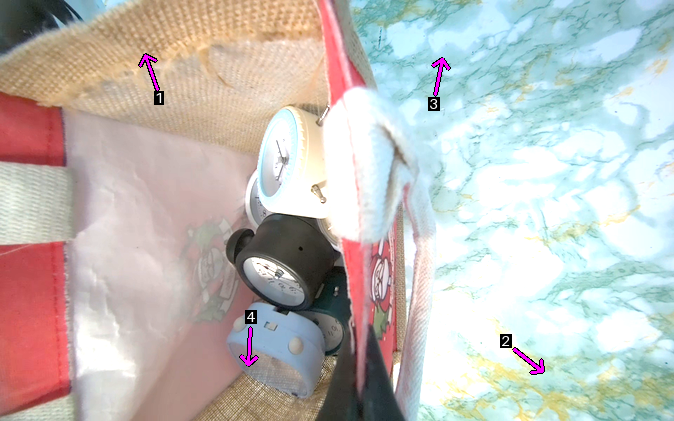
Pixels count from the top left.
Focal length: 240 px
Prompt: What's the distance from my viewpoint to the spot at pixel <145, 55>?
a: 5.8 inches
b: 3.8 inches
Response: b

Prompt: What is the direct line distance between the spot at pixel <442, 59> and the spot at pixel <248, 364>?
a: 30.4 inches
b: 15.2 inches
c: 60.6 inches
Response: b

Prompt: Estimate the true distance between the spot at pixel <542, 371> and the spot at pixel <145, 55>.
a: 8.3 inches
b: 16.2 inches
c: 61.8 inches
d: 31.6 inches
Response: b

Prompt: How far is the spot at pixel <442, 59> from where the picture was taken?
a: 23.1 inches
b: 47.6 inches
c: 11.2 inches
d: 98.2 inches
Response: c

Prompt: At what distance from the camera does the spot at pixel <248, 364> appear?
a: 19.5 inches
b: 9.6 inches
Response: b

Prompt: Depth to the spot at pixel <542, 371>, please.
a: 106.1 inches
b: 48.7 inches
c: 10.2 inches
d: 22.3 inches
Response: c

